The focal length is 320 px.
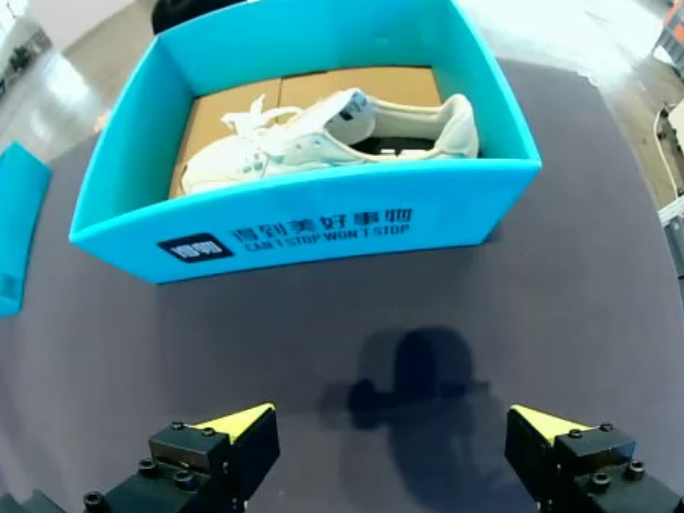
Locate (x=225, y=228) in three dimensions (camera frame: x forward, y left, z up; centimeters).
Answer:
(23.1, 8.8, 2.3)

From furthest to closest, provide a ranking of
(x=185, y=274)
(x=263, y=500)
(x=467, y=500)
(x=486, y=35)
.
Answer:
(x=486, y=35) > (x=185, y=274) > (x=263, y=500) > (x=467, y=500)

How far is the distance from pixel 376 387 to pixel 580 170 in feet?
1.216

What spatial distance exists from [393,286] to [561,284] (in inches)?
7.18

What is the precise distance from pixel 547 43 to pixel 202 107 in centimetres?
240.3

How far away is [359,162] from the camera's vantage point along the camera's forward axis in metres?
0.231

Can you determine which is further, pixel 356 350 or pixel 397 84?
pixel 397 84

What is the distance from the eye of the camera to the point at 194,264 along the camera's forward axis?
29.1 cm

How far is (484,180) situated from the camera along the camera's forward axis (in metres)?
0.193

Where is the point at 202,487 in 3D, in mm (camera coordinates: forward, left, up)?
(54, 34, -50)

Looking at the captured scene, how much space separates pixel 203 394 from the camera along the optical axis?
28.8cm

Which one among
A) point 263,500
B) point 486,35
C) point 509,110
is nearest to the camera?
point 509,110

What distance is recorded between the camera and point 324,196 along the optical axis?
0.671 feet

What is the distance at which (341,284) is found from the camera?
0.308m

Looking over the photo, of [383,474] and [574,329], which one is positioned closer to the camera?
[383,474]

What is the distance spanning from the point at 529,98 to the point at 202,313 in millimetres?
509

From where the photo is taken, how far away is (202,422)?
0.279 meters

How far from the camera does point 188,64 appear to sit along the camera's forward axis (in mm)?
359

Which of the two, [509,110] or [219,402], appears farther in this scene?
[219,402]

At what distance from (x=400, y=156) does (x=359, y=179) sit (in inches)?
4.68

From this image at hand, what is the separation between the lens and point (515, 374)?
259 millimetres

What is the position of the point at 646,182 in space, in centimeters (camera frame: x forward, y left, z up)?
(31.3, -44.6, 13.4)

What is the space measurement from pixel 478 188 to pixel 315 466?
0.906ft
